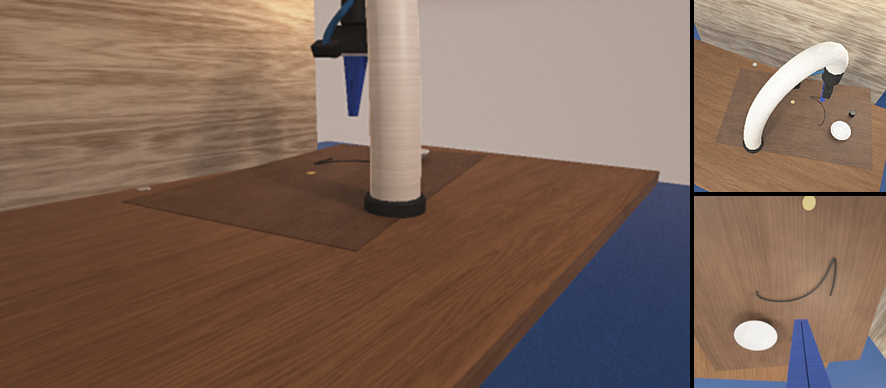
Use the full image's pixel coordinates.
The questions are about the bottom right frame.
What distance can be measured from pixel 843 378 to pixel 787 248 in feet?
7.849

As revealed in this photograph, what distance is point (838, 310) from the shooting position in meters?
0.289

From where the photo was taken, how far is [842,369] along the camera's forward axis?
1856 mm

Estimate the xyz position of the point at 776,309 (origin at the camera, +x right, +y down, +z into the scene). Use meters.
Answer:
(-0.030, 0.037, 0.279)

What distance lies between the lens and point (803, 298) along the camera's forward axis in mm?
269

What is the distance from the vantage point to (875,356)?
173.0 cm

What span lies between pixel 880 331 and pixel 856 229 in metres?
0.625

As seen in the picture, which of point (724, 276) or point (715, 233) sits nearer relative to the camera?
point (715, 233)

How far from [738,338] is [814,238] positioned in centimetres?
25.7

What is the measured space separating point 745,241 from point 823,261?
0.446 feet

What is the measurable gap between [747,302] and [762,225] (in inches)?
5.80

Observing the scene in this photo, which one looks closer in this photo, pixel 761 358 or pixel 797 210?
pixel 797 210

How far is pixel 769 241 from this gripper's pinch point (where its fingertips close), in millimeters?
139

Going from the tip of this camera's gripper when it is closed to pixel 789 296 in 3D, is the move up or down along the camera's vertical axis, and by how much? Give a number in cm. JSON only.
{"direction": "up", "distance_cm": 3.0}

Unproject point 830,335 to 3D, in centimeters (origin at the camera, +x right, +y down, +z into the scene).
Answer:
(10.2, 10.9, 32.8)

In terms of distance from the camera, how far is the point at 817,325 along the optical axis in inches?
12.15

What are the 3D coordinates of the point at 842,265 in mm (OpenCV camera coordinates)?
(95, -48, 237)

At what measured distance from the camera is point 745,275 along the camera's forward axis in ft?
0.779

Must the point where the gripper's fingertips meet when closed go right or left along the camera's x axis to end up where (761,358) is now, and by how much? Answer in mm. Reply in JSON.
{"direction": "left", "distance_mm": 90}

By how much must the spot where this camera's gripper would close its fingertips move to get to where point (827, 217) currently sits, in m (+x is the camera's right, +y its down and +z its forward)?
(0.044, -0.151, 0.038)

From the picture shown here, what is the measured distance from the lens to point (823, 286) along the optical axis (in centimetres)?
25.7

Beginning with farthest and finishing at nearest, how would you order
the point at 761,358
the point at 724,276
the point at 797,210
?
the point at 761,358 > the point at 724,276 > the point at 797,210

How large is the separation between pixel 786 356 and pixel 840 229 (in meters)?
0.331

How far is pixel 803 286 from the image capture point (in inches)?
10.04

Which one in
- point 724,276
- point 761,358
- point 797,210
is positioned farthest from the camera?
point 761,358

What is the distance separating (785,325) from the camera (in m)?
0.304
